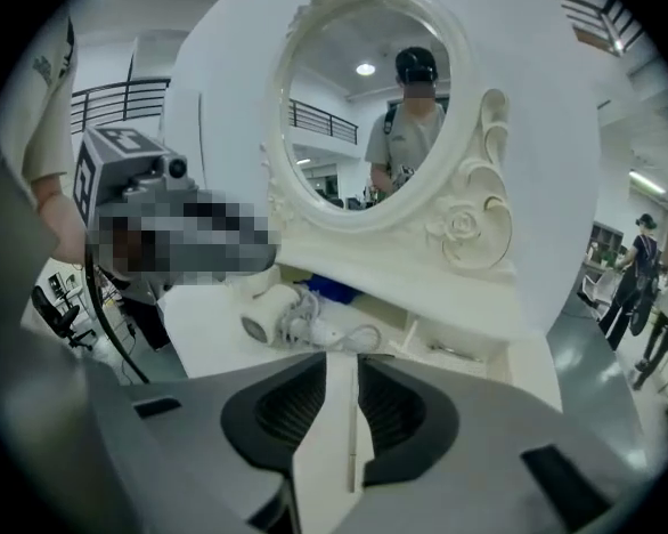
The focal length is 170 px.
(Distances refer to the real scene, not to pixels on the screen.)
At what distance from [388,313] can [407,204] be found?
216mm

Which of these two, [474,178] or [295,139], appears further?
[295,139]

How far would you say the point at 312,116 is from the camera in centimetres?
396.7

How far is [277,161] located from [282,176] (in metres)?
0.054

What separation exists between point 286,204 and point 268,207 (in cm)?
9.6

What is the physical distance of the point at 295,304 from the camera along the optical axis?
31.7cm

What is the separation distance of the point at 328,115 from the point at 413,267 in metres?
5.994

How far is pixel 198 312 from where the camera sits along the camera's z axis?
0.374 m

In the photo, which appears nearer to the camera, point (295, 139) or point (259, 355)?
point (259, 355)

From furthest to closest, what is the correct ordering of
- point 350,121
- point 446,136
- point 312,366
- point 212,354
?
point 350,121 → point 212,354 → point 446,136 → point 312,366

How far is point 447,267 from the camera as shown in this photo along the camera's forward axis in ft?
0.937

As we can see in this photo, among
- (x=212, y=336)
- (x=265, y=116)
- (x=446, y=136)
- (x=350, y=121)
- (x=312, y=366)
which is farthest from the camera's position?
(x=350, y=121)

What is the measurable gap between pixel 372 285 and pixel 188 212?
252mm

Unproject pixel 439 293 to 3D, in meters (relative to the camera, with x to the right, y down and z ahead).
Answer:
(0.164, 0.042, 0.239)

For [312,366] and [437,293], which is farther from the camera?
[437,293]

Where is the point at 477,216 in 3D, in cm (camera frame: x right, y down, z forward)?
(22.5, -8.1, 21.6)

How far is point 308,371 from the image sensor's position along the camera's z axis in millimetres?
80

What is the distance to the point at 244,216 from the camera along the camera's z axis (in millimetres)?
134

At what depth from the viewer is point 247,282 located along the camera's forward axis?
407 millimetres

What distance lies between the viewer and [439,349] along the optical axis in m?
0.233

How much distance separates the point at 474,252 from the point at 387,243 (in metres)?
0.171

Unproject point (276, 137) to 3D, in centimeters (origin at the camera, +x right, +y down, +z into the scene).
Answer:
(-17.8, -39.4, 44.0)

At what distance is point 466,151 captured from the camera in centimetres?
19.3
